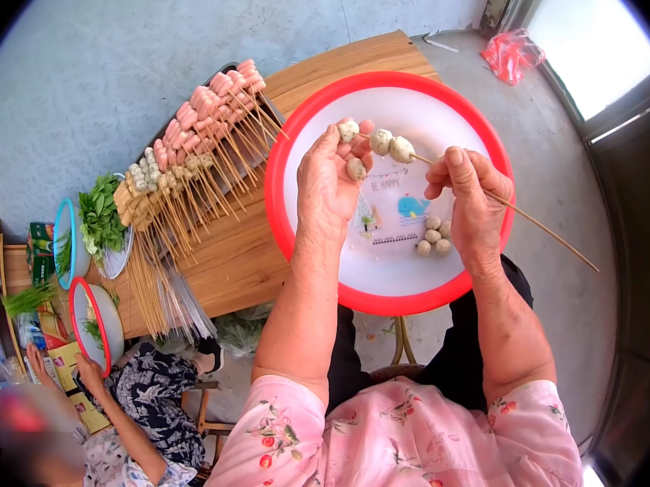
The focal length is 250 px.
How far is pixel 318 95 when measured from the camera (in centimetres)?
34.8

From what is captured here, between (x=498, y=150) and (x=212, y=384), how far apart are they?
119.8 cm

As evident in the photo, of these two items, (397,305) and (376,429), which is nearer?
(376,429)

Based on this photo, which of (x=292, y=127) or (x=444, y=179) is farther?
(x=292, y=127)

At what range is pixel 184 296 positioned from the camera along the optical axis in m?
0.548

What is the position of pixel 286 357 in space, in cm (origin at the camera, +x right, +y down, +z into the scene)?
(-4.3, 12.8, 25.7)

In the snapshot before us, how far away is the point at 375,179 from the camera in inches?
17.51

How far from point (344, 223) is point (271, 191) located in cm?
15.1

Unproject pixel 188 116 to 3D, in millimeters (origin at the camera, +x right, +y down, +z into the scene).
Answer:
(-277, -258, 403)

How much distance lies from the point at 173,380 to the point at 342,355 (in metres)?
0.537

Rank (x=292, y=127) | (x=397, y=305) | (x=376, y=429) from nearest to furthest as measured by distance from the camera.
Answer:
(x=376, y=429), (x=397, y=305), (x=292, y=127)

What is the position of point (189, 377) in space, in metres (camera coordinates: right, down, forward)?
(-0.420, 0.416, 0.611)

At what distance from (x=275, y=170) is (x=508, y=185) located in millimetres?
313

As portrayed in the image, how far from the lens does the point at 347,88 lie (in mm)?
348

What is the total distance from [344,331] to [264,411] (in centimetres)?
20.1

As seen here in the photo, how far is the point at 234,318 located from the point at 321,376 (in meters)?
0.542

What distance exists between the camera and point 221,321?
767mm

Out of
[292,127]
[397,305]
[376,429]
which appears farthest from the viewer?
[292,127]

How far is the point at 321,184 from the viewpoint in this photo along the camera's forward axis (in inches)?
10.04

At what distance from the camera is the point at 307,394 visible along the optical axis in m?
0.243

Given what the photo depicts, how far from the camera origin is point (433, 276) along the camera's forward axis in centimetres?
39.1

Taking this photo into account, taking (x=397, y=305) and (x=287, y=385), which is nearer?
(x=287, y=385)

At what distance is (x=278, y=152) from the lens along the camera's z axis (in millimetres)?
367
